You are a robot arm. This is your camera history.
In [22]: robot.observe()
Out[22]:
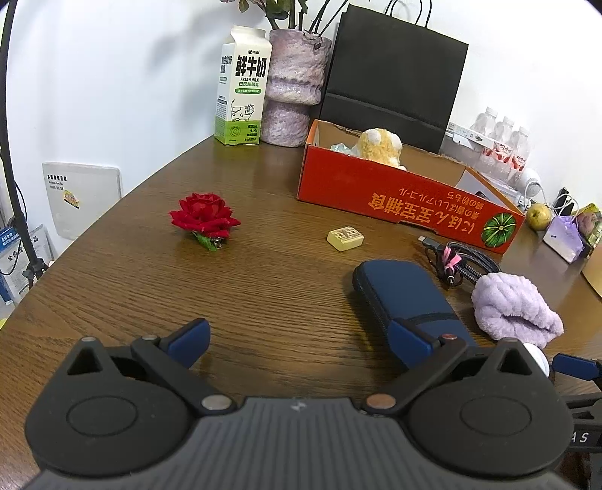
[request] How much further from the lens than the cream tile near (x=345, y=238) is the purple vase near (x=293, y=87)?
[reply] 18.9 centimeters
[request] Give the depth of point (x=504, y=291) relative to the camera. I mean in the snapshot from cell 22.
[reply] 18.3 centimeters
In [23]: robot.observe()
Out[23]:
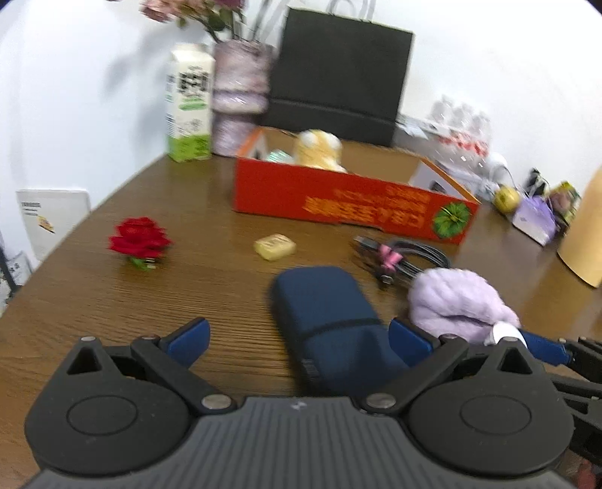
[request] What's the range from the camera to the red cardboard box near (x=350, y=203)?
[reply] 32.6 centimeters
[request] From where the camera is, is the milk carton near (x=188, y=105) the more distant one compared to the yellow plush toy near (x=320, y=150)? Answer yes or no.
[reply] yes
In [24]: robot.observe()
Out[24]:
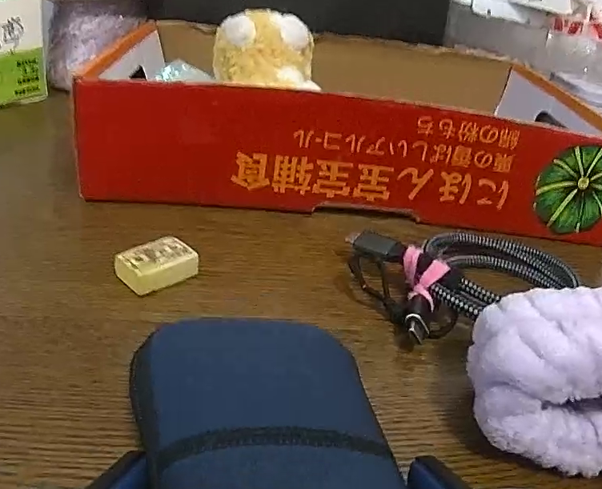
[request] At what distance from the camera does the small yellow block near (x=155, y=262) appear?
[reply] 24.8 centimeters
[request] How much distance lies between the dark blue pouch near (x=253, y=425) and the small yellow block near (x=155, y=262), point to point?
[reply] 12.5 centimeters
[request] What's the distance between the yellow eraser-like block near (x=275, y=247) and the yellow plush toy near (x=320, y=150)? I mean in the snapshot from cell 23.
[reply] 15.3 centimeters
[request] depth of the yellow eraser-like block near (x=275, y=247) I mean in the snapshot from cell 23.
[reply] 27.2 centimeters
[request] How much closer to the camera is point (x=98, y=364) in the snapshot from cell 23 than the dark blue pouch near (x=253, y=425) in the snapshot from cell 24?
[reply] 7.0 centimeters
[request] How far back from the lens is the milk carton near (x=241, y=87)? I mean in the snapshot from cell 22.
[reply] 42.4 centimeters
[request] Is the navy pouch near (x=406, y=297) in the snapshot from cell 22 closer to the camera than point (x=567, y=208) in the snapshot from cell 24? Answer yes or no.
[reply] yes
